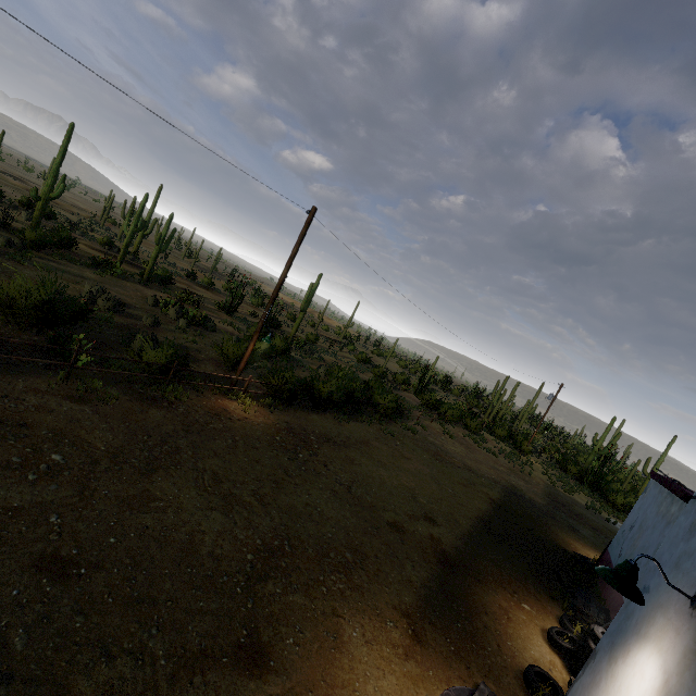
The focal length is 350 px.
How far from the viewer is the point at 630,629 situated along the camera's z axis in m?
4.25

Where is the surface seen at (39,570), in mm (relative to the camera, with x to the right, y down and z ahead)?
(-3893, 2808, 4395)

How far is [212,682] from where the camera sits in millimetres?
4121

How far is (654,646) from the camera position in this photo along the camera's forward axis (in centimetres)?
360

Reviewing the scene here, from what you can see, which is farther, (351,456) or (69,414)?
(351,456)

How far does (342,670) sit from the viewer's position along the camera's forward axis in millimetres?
5000

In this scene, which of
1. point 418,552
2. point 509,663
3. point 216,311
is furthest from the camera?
point 216,311

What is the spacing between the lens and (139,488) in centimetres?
649

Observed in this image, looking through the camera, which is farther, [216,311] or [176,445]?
[216,311]

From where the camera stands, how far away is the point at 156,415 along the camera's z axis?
9.35 metres

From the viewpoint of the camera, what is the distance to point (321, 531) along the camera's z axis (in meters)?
7.62

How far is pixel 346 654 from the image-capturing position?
526 centimetres

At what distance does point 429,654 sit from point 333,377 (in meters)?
11.4

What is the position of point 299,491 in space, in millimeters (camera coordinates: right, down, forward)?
(-1220, 3605, 8773)

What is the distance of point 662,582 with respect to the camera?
413 cm

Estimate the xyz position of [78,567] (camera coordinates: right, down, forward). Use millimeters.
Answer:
(-3598, 2930, 4652)

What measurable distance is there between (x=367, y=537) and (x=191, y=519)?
4028mm

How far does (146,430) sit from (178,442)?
83 centimetres

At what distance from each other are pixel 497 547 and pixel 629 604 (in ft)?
22.9

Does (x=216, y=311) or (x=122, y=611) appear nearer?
(x=122, y=611)

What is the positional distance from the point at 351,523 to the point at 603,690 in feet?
17.2

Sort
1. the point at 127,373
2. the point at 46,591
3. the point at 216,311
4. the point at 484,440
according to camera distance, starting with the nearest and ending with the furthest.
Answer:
the point at 46,591 < the point at 127,373 < the point at 484,440 < the point at 216,311

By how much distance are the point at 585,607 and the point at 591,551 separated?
24.8 feet
